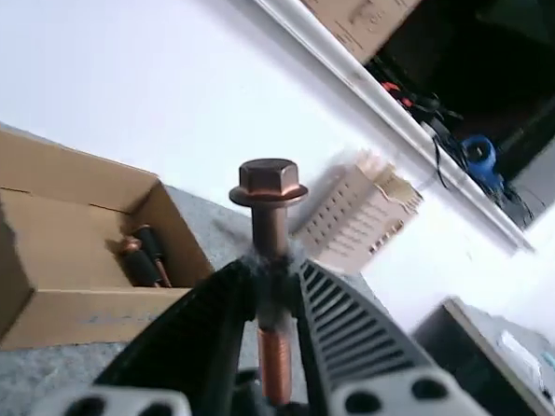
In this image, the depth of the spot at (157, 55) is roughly 43 centimeters.
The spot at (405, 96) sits 66 centimeters from the camera.
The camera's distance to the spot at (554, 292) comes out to 159 centimeters.
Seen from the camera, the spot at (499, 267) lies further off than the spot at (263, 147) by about 65 centimeters.
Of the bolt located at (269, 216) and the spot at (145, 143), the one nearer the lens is the bolt located at (269, 216).
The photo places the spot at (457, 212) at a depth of 92 centimeters.
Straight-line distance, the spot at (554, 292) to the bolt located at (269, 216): 184 centimeters.
